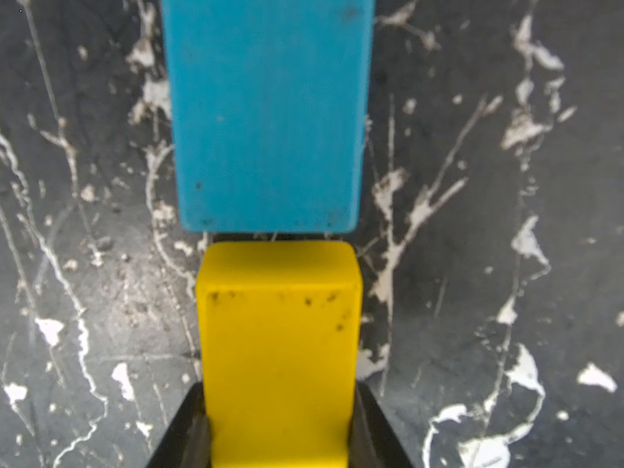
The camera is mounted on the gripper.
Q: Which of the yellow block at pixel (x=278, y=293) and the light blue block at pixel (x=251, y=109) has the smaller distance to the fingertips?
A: The yellow block.
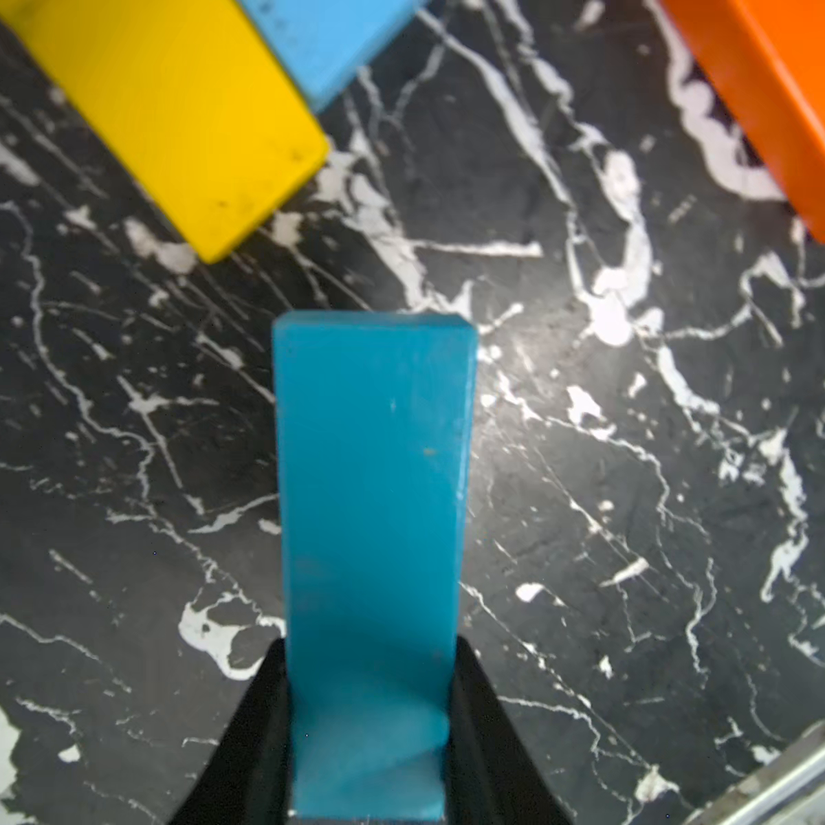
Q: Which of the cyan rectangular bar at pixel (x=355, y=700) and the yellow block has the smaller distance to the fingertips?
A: The cyan rectangular bar.
